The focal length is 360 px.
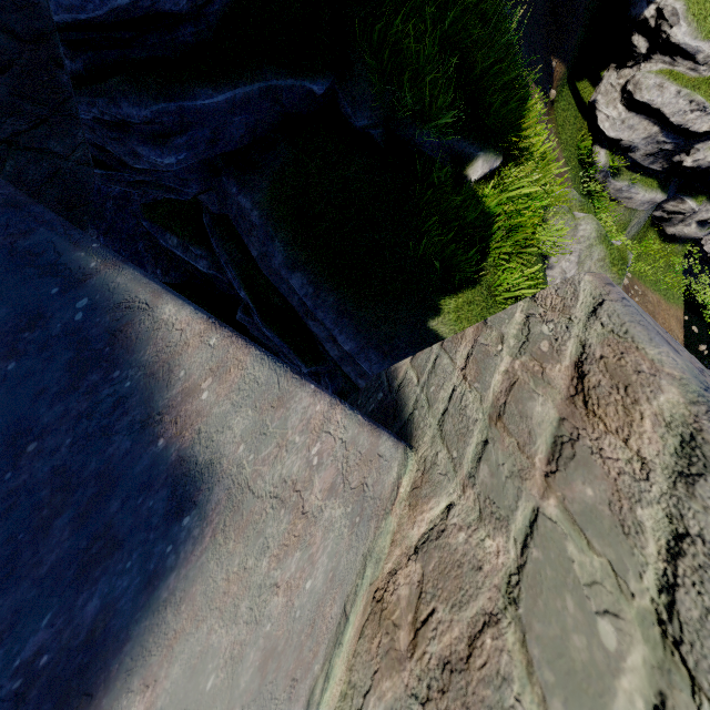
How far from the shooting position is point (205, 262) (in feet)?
29.3

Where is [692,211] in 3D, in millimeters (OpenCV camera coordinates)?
(16578, -7050, 17422)

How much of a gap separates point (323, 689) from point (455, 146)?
6137 millimetres

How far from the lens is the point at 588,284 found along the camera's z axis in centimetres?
93

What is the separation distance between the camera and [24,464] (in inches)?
27.8

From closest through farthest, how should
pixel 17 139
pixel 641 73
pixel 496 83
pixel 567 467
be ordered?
pixel 567 467 < pixel 17 139 < pixel 496 83 < pixel 641 73

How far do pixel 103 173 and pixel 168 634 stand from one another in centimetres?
641

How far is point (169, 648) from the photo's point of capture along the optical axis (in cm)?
72

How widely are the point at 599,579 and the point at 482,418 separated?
1.55ft

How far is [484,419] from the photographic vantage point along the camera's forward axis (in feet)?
3.13

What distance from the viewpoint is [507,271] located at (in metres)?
6.26

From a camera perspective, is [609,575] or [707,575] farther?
[609,575]

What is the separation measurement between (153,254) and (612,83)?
16.6 metres

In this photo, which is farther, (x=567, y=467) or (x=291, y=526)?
(x=291, y=526)

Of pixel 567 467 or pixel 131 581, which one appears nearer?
pixel 567 467

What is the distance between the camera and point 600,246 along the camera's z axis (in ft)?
28.9

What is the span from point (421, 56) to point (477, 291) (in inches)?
131

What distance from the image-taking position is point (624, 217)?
16.6 meters

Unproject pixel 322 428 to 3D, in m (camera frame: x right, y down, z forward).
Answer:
(-0.09, 0.21, 1.00)

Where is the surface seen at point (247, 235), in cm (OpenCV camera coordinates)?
(-166, -185, 552)

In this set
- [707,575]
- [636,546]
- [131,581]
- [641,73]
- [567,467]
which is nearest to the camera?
[707,575]

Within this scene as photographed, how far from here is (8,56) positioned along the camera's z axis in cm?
100

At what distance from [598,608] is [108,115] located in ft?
18.7
